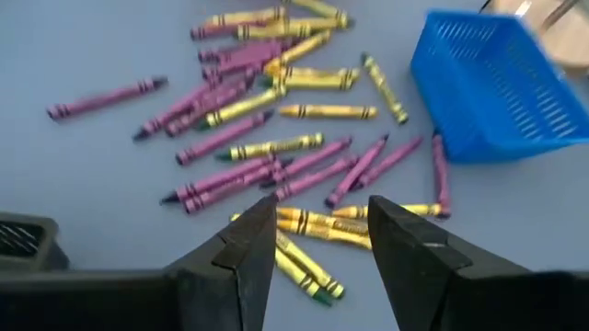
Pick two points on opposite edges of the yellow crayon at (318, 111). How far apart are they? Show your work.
True size ≈ 9.1 cm
Edge pixels: (280, 110), (376, 113)
Size in pixels = √((376 - 280)² + (113 - 110)²) = 96 px
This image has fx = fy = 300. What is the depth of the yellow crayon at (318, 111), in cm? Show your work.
Depth = focal length × true size / size in pixels = 300 × 9.1 / 96 = 28.4 cm
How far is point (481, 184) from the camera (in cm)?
27.1
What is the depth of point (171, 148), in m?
0.24
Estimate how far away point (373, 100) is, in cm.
29.4
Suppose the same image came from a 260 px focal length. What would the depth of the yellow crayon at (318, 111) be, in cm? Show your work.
Depth = focal length × true size / size in pixels = 260 × 9.1 / 96 = 24.6 cm
